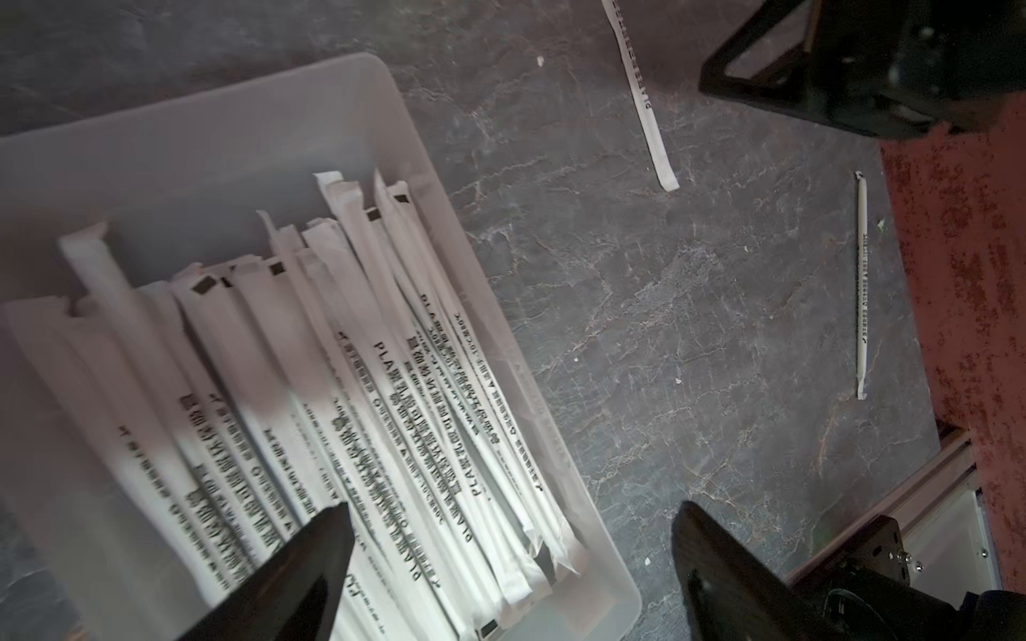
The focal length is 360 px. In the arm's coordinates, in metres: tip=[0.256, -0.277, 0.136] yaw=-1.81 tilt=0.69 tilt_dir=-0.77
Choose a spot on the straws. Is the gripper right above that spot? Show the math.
Straws: at (388, 417)
Spot straight below the gripper: (428, 436)
Error right in the image ≈ -0.021 m
Error up in the image ≈ 0.010 m
Image right, in the arm's axes = (cos(yaw), sin(yaw)) = (cos(-1.81), sin(-1.81)) = (-0.237, -0.972)
Image up, in the arm's axes = (-sin(yaw), cos(yaw)) = (0.972, -0.237)
Move = error right × image right + error up × image up = -0.021 × (-0.237, -0.972) + 0.010 × (0.972, -0.237) = (0.015, 0.018) m
Target = tip + move = (0.256, -0.277) + (0.015, 0.018) = (0.271, -0.259) m
Distance to move = √(0.015² + 0.018²) = 0.023 m
Lined up (within 0.02 m)? 0.023 ≥ 0.02, so no
